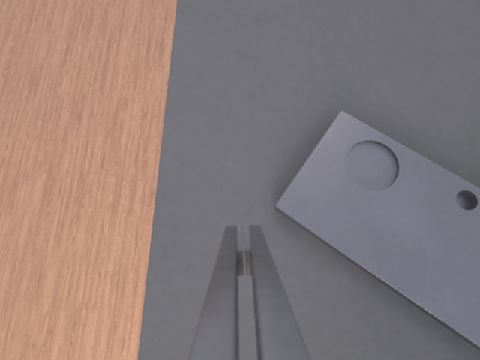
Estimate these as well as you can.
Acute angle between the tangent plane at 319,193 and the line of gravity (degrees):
90
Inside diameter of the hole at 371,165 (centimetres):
4
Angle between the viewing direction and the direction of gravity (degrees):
15
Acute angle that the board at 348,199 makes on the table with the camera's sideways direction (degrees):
36
